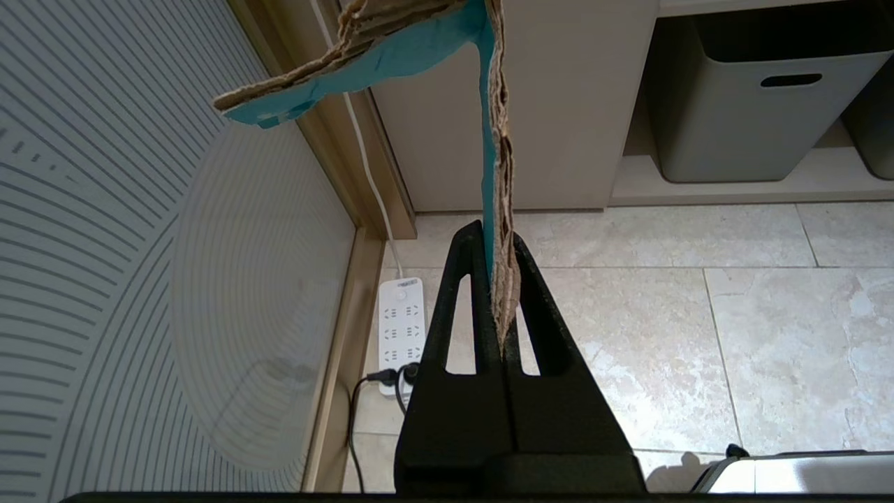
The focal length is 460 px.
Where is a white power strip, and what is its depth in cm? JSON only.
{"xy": [401, 302], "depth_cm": 86.2}
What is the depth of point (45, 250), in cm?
30.7
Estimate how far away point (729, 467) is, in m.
0.471
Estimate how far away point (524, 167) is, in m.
0.830
